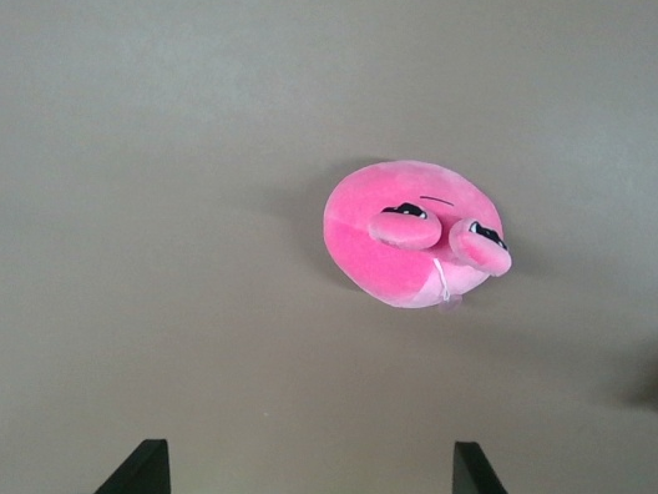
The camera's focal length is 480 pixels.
estimated width of the pink toy located at (411, 231) (metres): 0.17
